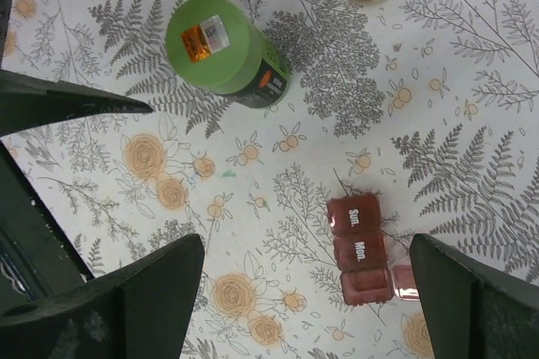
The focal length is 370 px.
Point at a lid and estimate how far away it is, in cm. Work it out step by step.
Location: (216, 69)
Edge pixels: (187, 81), (228, 0)
Span in pixels = √((228 − 187)² + (81 − 0)²) = 91 px
Real span ≈ 4.8 cm
Depth = focal length × real span / span in pixels = 370 × 4.8 / 91 = 19.5 cm
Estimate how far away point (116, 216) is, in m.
0.342
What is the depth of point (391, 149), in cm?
29.7
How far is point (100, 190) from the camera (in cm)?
34.2
